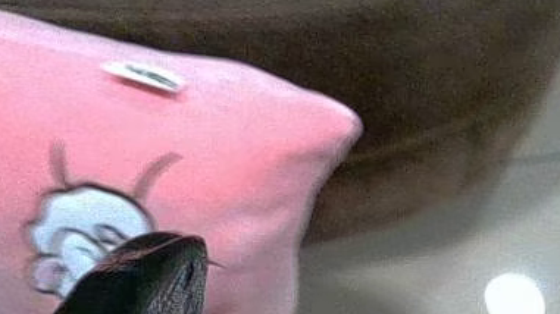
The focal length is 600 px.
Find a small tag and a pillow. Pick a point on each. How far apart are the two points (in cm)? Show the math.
Small tag: pixel (138, 72), depth ≈ 25.5 cm
Pillow: pixel (50, 143), depth ≈ 25.3 cm
Offset across the image ≈ 4.8 cm
Depth offset = 25.5 - 25.3 = 0.2 cm
Straight-line distance = √(offset across the image² + depth offset²) = √(4.8² + 0.2²) = 4.8 cm
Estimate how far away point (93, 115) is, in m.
0.253
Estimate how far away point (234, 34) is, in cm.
30.5
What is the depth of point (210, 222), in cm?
26.0
